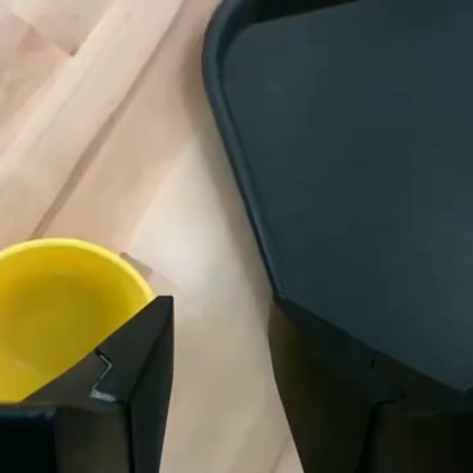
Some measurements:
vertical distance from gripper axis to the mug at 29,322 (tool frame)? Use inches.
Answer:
down: 2.8 inches
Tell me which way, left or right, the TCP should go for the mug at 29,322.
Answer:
left
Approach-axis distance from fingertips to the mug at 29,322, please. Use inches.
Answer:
4.6 inches
